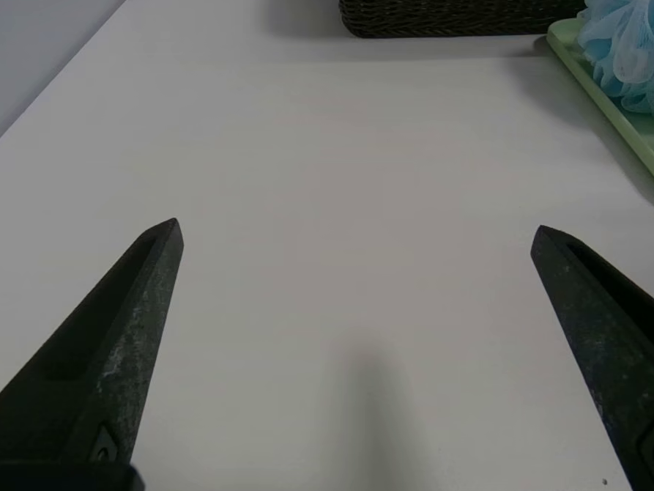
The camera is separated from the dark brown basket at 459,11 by 41.1 centimeters.
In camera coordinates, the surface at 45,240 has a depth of 25.9 centimeters.
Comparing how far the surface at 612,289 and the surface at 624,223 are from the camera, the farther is the surface at 624,223.
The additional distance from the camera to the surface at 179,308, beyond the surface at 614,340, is 13.8 centimeters.
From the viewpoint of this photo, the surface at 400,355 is 20.4 centimeters away.
